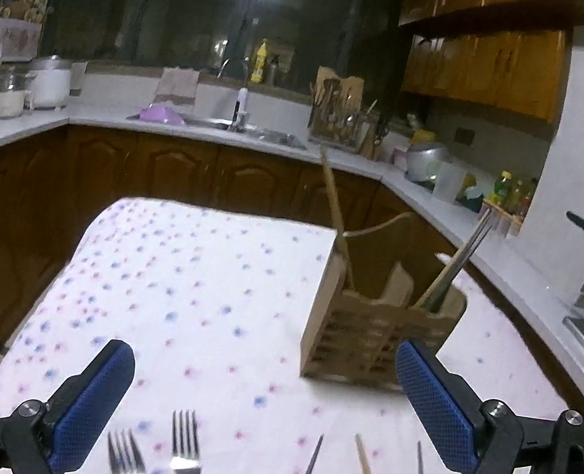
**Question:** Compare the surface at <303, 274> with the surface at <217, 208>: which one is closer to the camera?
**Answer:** surface at <303, 274>

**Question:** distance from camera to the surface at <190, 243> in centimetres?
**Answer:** 51.1

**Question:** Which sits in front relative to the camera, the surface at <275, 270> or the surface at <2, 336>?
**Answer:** surface at <275, 270>

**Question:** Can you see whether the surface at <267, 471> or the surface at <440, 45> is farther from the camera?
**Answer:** surface at <440, 45>

